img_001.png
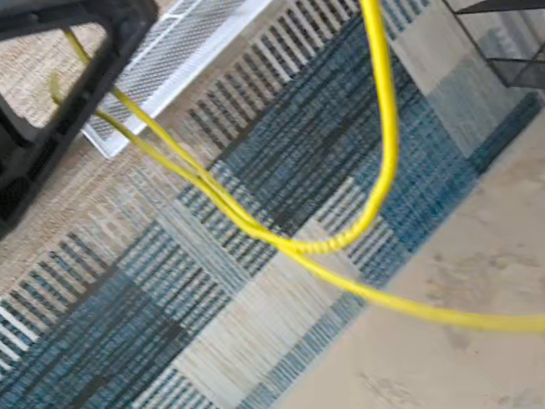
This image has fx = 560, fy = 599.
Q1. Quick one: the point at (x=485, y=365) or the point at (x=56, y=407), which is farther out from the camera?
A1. the point at (x=56, y=407)

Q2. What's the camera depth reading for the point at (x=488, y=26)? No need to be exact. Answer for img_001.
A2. approximately 761 millimeters

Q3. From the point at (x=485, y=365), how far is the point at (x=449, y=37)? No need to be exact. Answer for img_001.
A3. approximately 410 millimeters

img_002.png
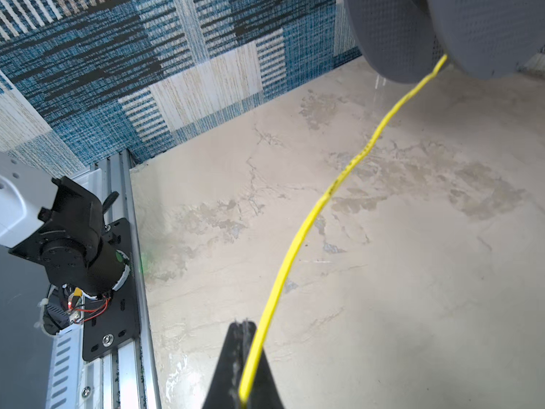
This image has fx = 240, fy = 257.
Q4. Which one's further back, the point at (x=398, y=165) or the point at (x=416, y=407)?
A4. the point at (x=398, y=165)

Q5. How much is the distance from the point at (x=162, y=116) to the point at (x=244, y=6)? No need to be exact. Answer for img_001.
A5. approximately 159 millimeters

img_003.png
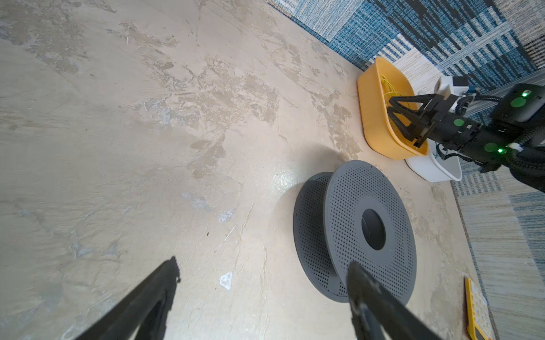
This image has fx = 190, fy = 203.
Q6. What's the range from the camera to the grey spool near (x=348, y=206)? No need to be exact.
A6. approximately 266 millimeters

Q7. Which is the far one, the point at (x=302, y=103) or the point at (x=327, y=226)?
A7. the point at (x=302, y=103)

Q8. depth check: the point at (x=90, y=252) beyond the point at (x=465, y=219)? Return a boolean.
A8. false

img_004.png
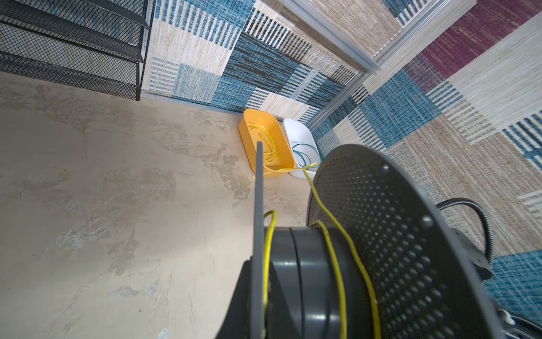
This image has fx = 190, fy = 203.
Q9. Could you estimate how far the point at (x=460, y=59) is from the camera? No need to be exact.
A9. approximately 592 millimeters

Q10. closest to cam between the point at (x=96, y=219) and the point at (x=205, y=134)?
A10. the point at (x=96, y=219)

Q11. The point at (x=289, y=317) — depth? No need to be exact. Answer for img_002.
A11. approximately 283 millimeters

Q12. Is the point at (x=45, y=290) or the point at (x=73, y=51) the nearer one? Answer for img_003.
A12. the point at (x=45, y=290)

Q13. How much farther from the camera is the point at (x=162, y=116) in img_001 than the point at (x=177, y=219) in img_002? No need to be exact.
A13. 257 millimeters

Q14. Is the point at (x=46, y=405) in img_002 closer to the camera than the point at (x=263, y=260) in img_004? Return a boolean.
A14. false

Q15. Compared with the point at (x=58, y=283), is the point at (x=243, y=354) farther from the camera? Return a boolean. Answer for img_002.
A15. false

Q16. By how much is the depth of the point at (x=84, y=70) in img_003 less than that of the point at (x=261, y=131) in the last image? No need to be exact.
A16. 529 millimeters

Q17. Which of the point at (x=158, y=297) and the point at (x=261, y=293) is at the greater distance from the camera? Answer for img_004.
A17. the point at (x=158, y=297)

